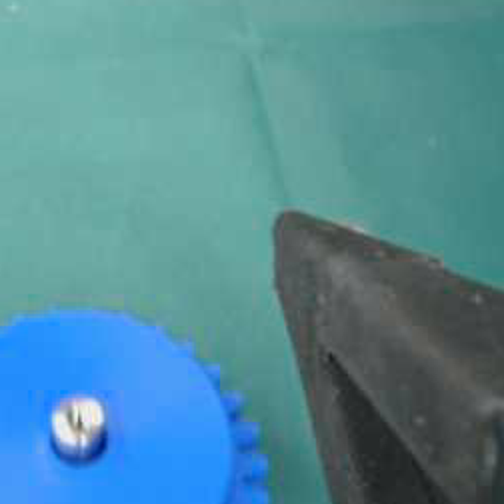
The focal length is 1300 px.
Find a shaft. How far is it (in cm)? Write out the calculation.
Pixel: (77, 429)
Endpoints: (79, 397), (79, 461)
Size in pixels = 461 - 397 = 64 px
Physical size ≈ 1.4 cm
Distance from the camera = focal length × physical size / size in pixels = 1300 × 1.4 / 64 = 28.4 cm
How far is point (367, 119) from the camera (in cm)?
41.4
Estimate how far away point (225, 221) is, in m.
0.387
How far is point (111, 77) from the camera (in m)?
0.422
